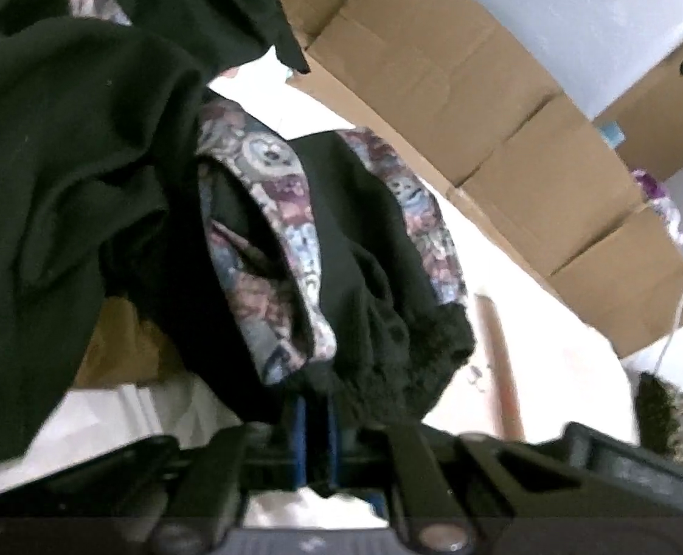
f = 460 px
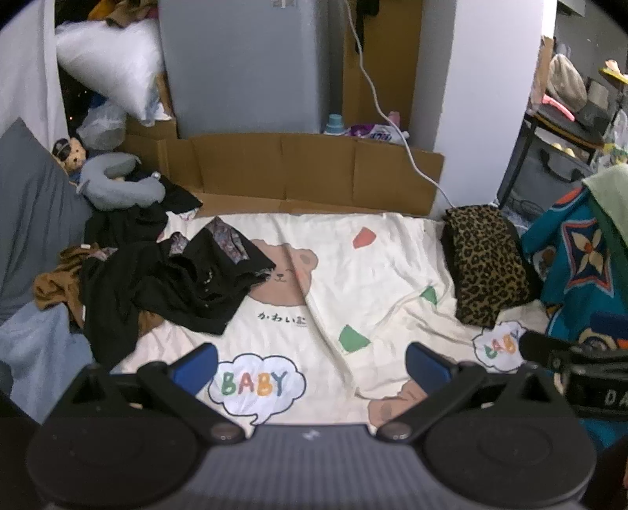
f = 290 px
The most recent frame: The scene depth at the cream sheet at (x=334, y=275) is 27.0 inches.
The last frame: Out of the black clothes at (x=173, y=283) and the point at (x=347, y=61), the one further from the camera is the point at (x=347, y=61).
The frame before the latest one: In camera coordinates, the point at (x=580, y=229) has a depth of 25.5 inches.
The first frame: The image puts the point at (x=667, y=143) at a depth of 30.4 inches.
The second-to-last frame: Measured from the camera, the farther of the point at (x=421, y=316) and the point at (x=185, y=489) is the point at (x=421, y=316).
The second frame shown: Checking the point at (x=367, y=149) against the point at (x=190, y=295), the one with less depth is the point at (x=190, y=295).
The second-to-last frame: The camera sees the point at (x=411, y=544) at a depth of 2.2 inches.
